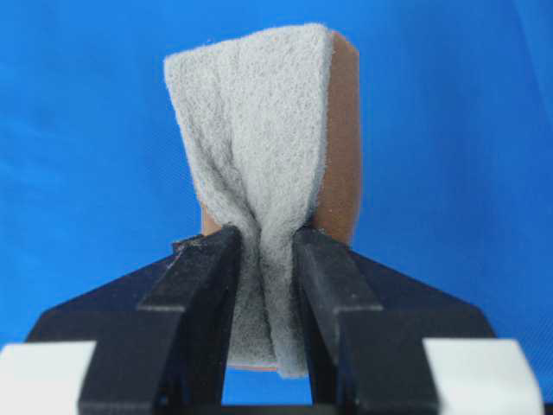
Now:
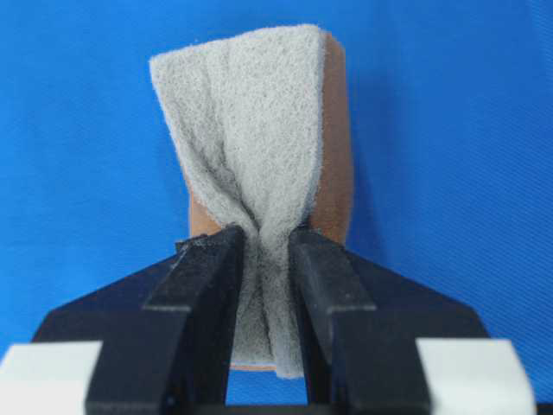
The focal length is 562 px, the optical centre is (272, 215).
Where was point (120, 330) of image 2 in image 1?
on the gripper
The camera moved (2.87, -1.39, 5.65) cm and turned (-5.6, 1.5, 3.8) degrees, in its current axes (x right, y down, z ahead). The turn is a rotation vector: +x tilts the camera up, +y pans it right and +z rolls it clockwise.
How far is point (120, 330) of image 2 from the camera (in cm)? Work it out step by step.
Match in image 1: it moves with the camera, so can't triangulate
Depth by eye ≈ 7.6 cm
